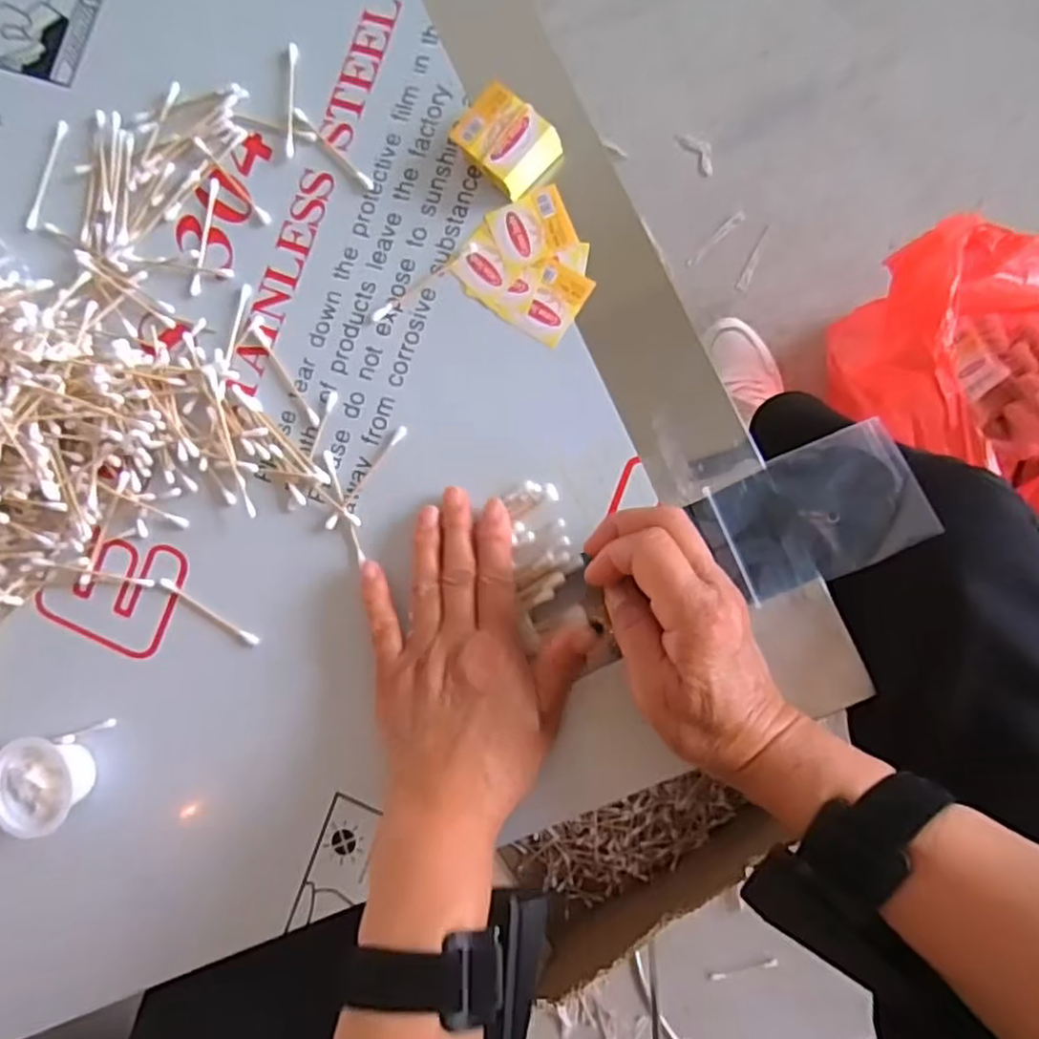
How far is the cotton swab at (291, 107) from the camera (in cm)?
42.1
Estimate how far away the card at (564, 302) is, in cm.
38.6
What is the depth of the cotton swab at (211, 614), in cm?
40.9
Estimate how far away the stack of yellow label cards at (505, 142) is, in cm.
38.8
